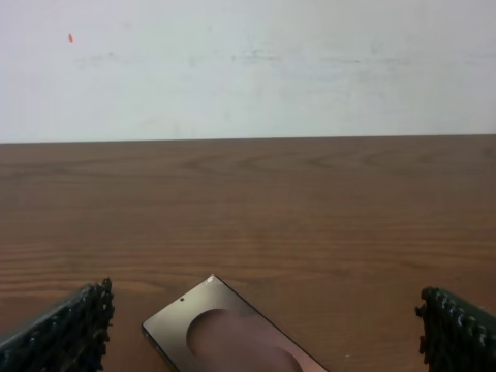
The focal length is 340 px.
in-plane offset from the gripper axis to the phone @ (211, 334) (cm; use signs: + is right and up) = -5.0, -14.9
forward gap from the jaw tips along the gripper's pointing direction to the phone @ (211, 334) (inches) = 4.5
